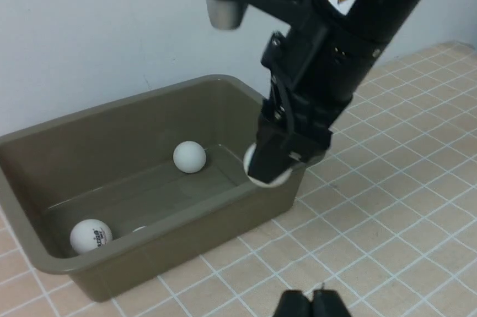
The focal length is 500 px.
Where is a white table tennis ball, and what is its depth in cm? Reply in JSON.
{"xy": [190, 154], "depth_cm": 62.3}
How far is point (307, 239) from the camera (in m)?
0.571
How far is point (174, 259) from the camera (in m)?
0.507
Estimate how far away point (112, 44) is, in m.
0.565
